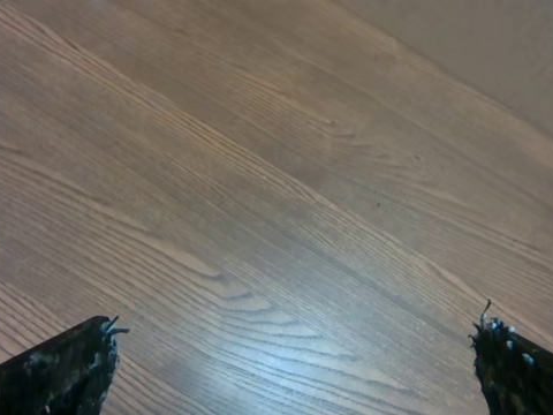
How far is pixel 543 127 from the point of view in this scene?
2.138 feet

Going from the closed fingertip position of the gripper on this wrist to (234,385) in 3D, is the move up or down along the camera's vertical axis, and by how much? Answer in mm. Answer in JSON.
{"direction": "down", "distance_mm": 148}

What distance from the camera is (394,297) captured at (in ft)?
1.501

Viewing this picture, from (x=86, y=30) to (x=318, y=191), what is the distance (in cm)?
39.5

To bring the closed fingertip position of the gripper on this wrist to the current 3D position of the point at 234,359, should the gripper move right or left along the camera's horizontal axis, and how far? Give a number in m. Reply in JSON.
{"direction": "left", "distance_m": 0.049}

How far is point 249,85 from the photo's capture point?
1.819 ft

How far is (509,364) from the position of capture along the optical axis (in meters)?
0.078

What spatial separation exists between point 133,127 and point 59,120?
0.084 metres

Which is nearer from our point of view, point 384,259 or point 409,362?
point 409,362

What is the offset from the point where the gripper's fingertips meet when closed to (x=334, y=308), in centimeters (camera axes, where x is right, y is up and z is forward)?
(6.4, -8.5, 34.3)

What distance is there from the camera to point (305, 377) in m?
0.399

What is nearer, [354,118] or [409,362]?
[409,362]

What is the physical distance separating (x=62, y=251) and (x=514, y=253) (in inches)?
23.02

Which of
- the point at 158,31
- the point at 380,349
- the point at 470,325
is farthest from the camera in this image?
the point at 158,31

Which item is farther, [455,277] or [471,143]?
[471,143]

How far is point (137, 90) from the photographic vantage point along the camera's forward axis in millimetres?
513

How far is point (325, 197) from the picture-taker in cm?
49.9

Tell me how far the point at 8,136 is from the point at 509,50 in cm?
73.2

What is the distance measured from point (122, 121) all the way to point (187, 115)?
8.0 cm

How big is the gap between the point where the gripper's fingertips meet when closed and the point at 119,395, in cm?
34.1

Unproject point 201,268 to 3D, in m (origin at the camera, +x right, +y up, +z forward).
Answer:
(-0.084, -0.068, 0.429)

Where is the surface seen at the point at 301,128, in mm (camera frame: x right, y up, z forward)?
(37, 114, 540)

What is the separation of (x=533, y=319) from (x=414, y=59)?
0.467 m

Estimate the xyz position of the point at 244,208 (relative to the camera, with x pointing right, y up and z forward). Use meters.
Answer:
(-0.038, -0.001, 0.470)

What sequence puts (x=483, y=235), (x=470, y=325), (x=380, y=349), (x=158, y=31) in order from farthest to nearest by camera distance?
(x=158, y=31), (x=483, y=235), (x=470, y=325), (x=380, y=349)

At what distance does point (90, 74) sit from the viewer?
0.509 metres

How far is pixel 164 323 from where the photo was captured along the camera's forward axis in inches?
15.62
